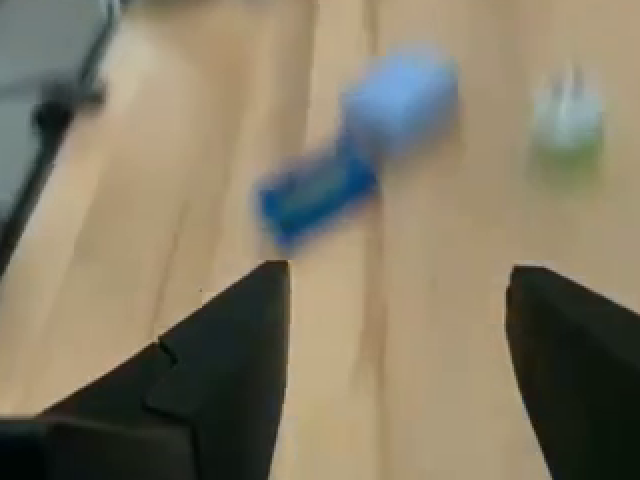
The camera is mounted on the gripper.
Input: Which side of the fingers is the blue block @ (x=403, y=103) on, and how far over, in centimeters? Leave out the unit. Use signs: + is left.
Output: -2.7
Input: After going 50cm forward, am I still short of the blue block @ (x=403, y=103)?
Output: No.
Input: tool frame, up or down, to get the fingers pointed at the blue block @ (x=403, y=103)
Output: down
